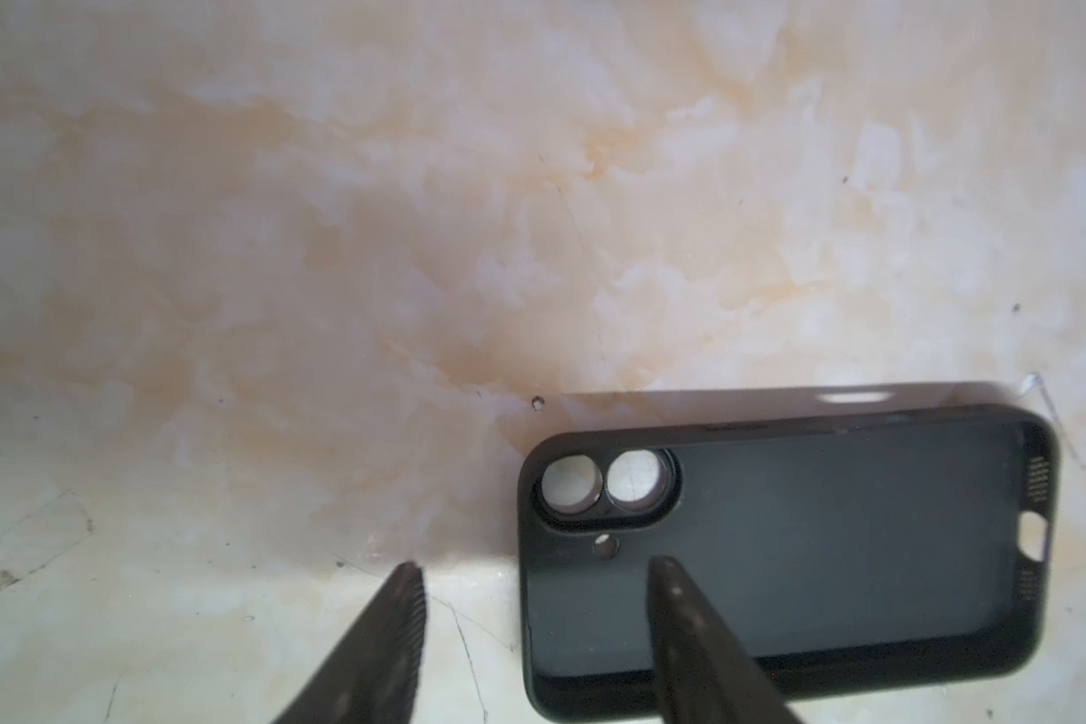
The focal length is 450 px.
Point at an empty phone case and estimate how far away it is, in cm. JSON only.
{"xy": [786, 564], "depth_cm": 12.9}
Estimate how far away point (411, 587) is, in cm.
8.6
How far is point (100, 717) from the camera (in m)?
0.12
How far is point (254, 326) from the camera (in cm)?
11.1
